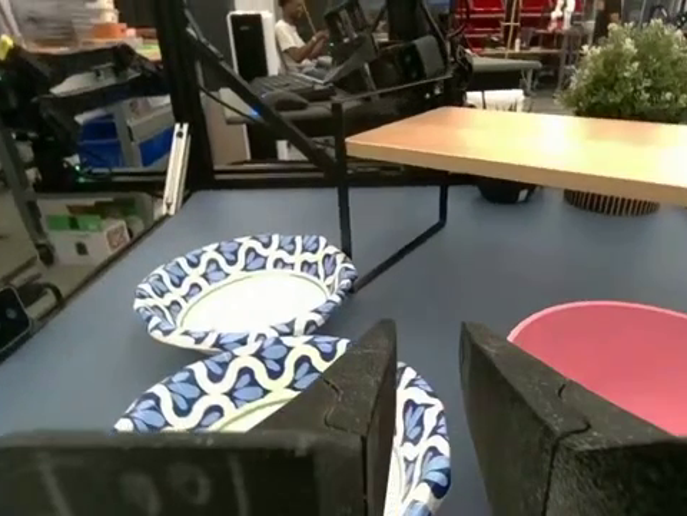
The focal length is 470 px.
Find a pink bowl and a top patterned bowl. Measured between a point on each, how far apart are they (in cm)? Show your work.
Pink bowl: pixel (674, 367), depth ≈ 26.1 cm
Top patterned bowl: pixel (252, 288), depth ≈ 44.2 cm
Difference across the image ≈ 29.2 cm
Depth difference = 44.2 − 26.1 = 18.1 cm
Total distance = √(difference across the image² + depth difference²) = √(29.2² + 18.1²) = 34.4 cm
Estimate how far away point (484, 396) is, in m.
0.088
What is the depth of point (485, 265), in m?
0.496
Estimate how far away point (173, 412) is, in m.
0.284
